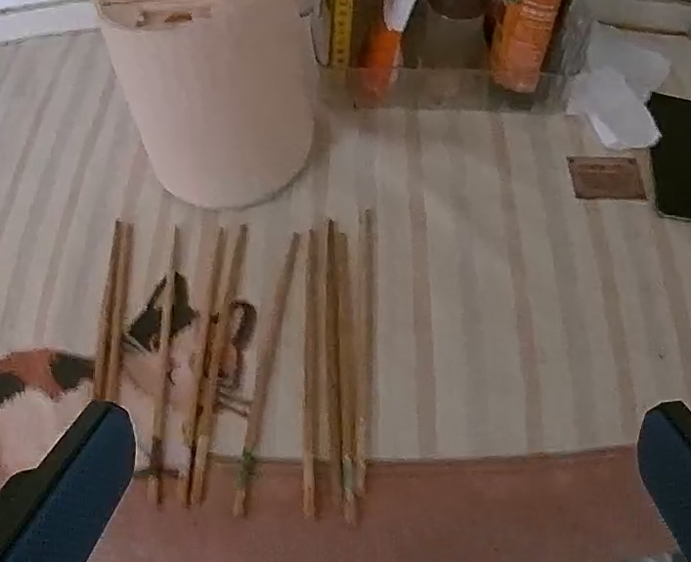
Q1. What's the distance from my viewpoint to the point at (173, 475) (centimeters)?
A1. ~41.9 centimeters

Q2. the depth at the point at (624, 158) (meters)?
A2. ~0.528 meters

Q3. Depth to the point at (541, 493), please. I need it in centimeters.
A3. ~40.7 centimeters

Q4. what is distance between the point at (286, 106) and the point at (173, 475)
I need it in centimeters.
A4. ~29.0 centimeters

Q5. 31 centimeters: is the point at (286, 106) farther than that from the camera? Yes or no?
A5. Yes

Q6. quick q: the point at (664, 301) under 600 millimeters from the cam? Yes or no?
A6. Yes

